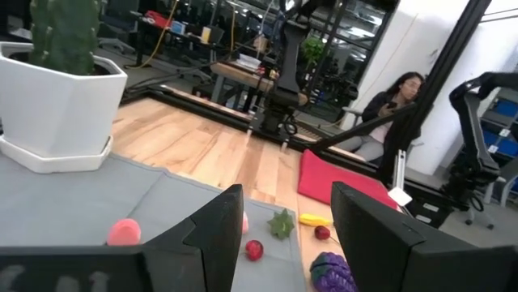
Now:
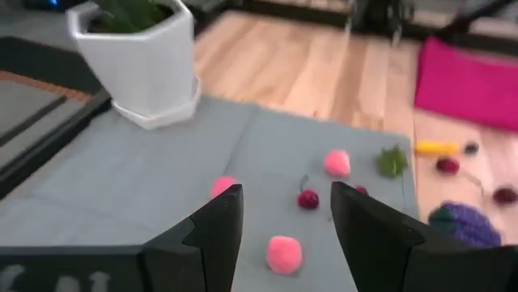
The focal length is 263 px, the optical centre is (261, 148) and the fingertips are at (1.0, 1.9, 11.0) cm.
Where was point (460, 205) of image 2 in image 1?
[331, 253]
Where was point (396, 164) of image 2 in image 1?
[285, 225]
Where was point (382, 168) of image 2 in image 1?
[274, 229]
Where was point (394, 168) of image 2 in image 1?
[283, 227]
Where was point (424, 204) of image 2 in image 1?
[306, 259]
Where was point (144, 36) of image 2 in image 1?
[79, 78]
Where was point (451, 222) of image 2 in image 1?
[326, 265]
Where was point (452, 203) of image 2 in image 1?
[326, 252]
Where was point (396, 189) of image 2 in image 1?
[285, 246]
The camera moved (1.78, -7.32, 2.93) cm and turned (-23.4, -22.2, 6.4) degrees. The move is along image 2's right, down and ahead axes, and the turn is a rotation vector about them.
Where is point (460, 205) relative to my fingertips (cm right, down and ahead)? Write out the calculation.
Same point in image 1: (331, 253)
Lens distortion: small
With the camera's turn undone = (331, 253) rotated by (23.4, 22.2, -6.4) degrees = (457, 133)
Shift in y = 133 - 205 = -72 px
Pixels from centre = 133 - 148 = -15 px
Depth = (focal length * move down - pixels from centre * move ahead) / shift = (263 * (-7.32) - (-15) * 2.93) / (-72) = (-1925.16 - (-43.95)) / (-72) = -1881.21 / (-72) = 26.1 cm
Right of the camera: about 20.0 cm
Down from the camera: about 5.7 cm
Offset = (right, down, depth) - fingertips = (20.0, 5.7, 26.1) - (1.0, 1.9, 11.0) = (19.0, 3.8, 15.1) cm
Between the fingers? no
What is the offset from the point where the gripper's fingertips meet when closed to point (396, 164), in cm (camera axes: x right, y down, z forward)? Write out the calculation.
Same point in image 1: (285, 225)
Lens distortion: small
With the camera's turn undone = (285, 225) rotated by (23.4, 22.2, -6.4) degrees = (399, 107)
Shift in y = 107 - 164 = -57 px
Pixels from centre = 107 - 148 = -41 px
Depth = (focal length * move down - pixels from centre * move ahead) / shift = (263 * (-7.32) - (-41) * 2.93) / (-57) = (-1925.16 - (-120.13)) / (-57) = -1805.03 / (-57) = 31.7 cm
Right of the camera = (x - centre x) * depth / focal length = (396 - 261) * 31.7 / 263 = 16.3 cm
Down from the camera = (y - centre y) * depth / focal length = (164 - 148) * 31.7 / 263 = 1.9 cm
Offset = (right, down, depth) - fingertips = (16.3, 1.9, 31.7) - (1.0, 1.9, 11.0) = (15.3, 0.0, 20.7) cm
Between the fingers? no
